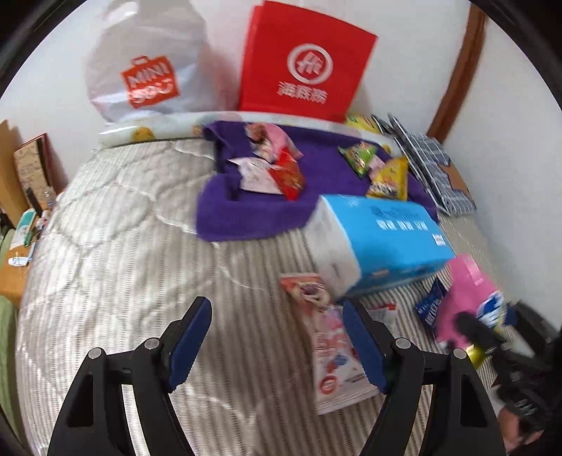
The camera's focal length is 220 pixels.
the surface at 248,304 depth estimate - 0.169 m
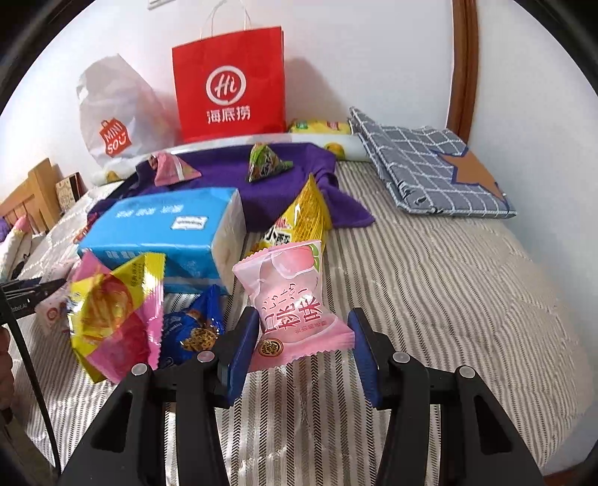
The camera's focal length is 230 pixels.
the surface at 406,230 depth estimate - 0.246 m
